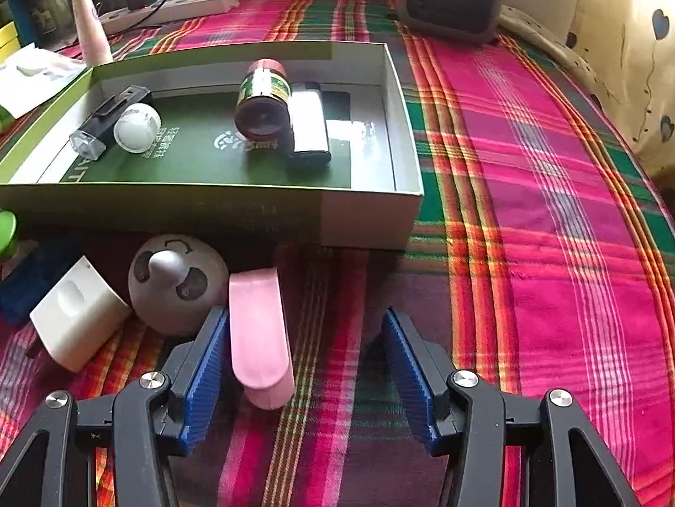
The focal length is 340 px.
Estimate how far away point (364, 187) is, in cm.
16.9
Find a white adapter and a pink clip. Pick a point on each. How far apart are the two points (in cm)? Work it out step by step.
White adapter: pixel (77, 309), depth ≈ 10.9 cm
Pink clip: pixel (257, 334), depth ≈ 10.2 cm
Gap in the image plane ≈ 7.5 cm
Depth gap = 10.9 - 10.2 = 0.7 cm
Distance = √(gap in the image plane² + depth gap²) = √(7.5² + 0.7²) = 7.5 cm
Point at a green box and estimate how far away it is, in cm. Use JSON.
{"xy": [209, 210], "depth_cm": 13.4}
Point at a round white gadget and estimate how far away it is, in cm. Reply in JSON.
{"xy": [177, 285], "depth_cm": 11.7}
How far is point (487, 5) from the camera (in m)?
0.264
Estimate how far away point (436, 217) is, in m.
0.157
